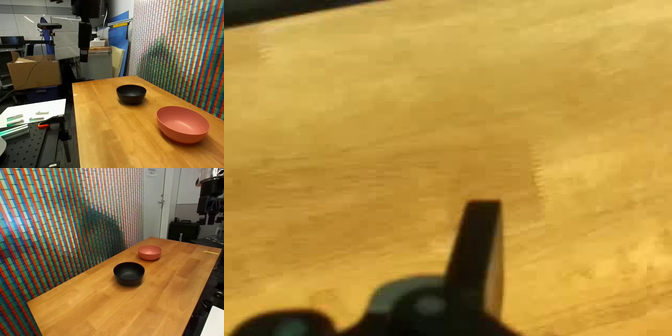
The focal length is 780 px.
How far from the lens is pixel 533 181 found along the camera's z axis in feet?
1.50

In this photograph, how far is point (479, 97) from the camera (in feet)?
1.46

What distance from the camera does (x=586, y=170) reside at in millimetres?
457

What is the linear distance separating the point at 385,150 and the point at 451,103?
4.5cm

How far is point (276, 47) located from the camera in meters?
0.43

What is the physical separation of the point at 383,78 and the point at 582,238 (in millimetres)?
151

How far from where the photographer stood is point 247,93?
43.8 centimetres

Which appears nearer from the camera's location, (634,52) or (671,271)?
(634,52)

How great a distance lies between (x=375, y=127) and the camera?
1.461 feet

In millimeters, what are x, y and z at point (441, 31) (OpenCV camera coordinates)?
(-3, -76, 435)

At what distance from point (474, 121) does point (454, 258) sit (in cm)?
31.8

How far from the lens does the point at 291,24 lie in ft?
1.42

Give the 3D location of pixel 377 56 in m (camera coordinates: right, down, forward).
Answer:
(-0.038, -0.062, 0.436)

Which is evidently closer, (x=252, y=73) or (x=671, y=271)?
(x=252, y=73)

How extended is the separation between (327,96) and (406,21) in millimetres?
60

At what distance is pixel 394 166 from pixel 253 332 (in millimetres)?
340

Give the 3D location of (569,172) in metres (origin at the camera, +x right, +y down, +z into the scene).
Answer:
(0.073, 0.003, 0.456)

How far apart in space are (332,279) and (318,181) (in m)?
0.06

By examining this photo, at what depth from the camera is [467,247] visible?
0.446 feet

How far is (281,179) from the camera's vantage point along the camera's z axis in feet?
1.48
